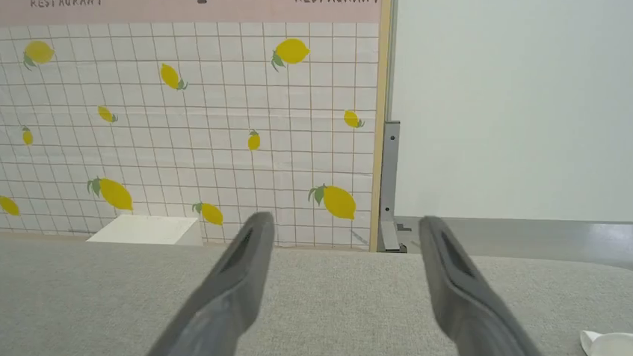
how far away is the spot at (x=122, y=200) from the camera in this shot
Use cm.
99.6 cm.
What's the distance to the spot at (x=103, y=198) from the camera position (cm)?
I'd estimate 100.2 cm.
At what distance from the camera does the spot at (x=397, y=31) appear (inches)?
It's about 36.4 in away.
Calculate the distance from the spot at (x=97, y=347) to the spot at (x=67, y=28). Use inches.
approx 32.8 in
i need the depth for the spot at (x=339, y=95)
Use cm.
I'd estimate 82.3 cm.
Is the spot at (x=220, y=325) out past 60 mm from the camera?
Yes
